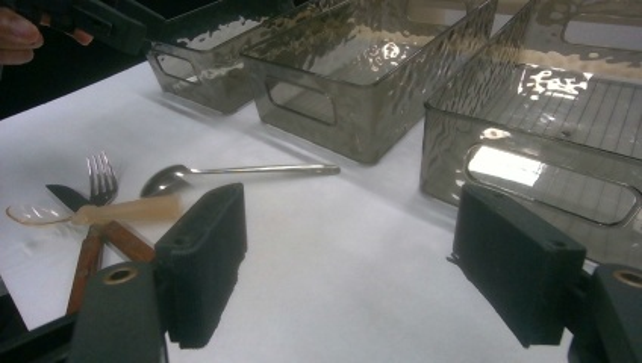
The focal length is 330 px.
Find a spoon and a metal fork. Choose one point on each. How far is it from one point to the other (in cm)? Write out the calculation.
Spoon: pixel (165, 182), depth ≈ 30.1 cm
Metal fork: pixel (103, 182), depth ≈ 31.2 cm
Gap in the image plane ≈ 6.5 cm
Depth gap = 31.2 - 30.1 = 1.1 cm
Straight-line distance = √(gap in the image plane² + depth gap²) = √(6.5² + 1.1²) = 6.6 cm
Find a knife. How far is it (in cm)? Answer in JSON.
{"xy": [137, 250], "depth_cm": 23.7}
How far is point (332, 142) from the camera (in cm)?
29.9
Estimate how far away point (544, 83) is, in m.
0.350
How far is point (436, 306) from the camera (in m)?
0.192
